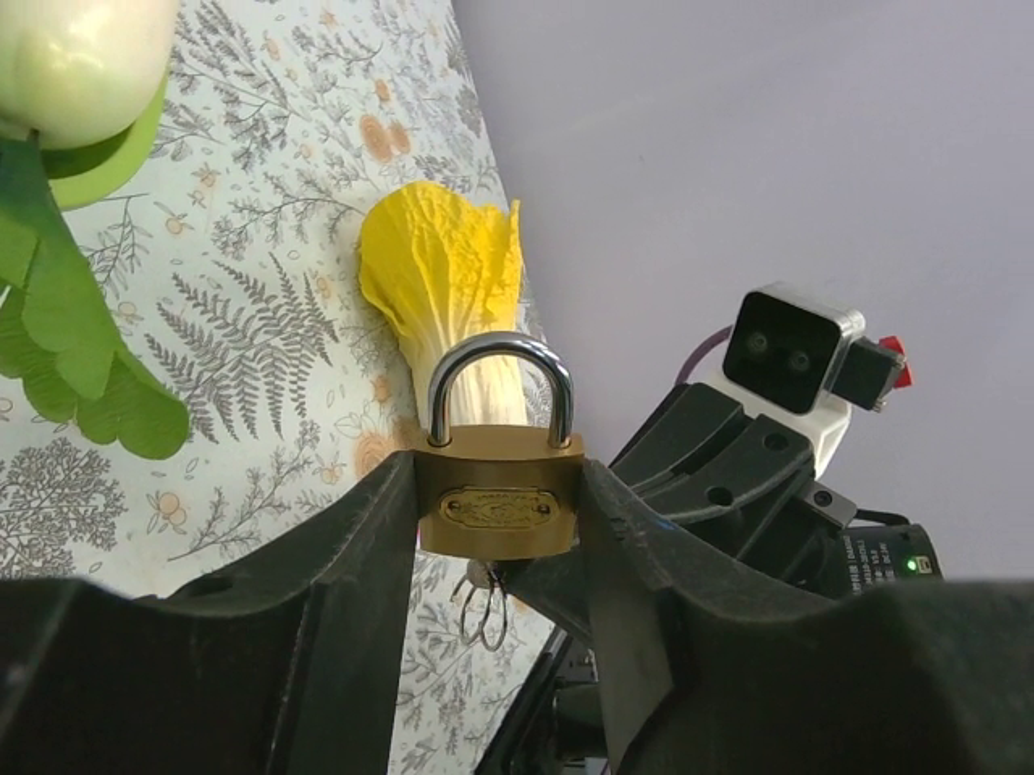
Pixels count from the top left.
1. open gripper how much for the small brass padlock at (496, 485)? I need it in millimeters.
35
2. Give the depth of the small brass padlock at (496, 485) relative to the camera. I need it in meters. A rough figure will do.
0.13
